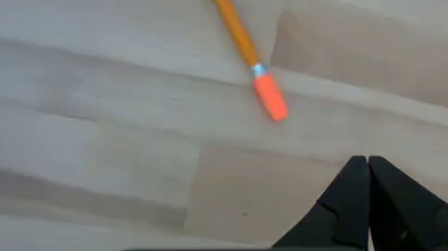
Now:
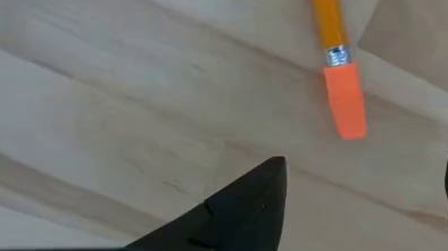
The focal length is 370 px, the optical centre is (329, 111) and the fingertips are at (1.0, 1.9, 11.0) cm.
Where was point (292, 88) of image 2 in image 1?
[236, 98]
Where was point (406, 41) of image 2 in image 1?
[300, 58]
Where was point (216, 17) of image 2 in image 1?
[182, 67]
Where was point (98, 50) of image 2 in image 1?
[111, 101]
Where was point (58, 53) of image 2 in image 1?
[86, 108]
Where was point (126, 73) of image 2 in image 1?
[131, 111]
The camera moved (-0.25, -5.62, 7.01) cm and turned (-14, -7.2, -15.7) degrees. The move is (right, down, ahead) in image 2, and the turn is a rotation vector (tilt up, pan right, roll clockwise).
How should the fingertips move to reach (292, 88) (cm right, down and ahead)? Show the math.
Same point in image 1: (236, 98)
Lens distortion: small
With the camera's turn undone = (236, 98) rotated by (14, 7.2, 15.7) degrees = (300, -12)
Parallax in y = -12 - 88 = -100 px
Pixels from centre = -12 - 111 = -123 px
Depth = (focal length · move down - pixels from centre · move ahead) / parallax = (370 · (-5.62) - (-123) · 7.01) / (-100) = (-2079.4 - (-862.23)) / (-100) = -1217.17 / (-100) = 12.2 cm
Right of the camera = (x - centre x) · depth / focal length = (292 - 329) · 12.2 / 370 = -1.2 cm
Down from the camera = (y - centre y) · depth / focal length = (88 - 111) · 12.2 / 370 = -0.8 cm
From the fingertips = (right, down, depth) - fingertips = (-1.2, -0.8, 12.2) - (1.0, 1.9, 11.0) = (-2.2, -2.7, 1.2) cm
Would the fingertips close on that exact spot? no
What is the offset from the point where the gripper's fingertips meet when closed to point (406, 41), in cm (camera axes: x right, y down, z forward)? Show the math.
Same point in image 1: (300, 58)
Lens distortion: small
With the camera's turn undone = (300, 58) rotated by (14, 7.2, 15.7) degrees = (375, -39)
Parallax in y = -39 - 41 = -80 px
Pixels from centre = -39 - 111 = -150 px
Depth = (focal length · move down - pixels from centre · move ahead) / parallax = (370 · (-5.62) - (-150) · 7.01) / (-80) = (-2079.4 - (-1051.5)) / (-80) = -1027.9 / (-80) = 12.8 cm
Right of the camera = (x - centre x) · depth / focal length = (406 - 329) · 12.8 / 370 = 2.7 cm
Down from the camera = (y - centre y) · depth / focal length = (41 - 111) · 12.8 / 370 = -2.4 cm
From the fingertips = (right, down, depth) - fingertips = (2.7, -2.4, 12.8) - (1.0, 1.9, 11.0) = (1.7, -4.3, 1.8) cm
Would the fingertips close on that exact spot? no
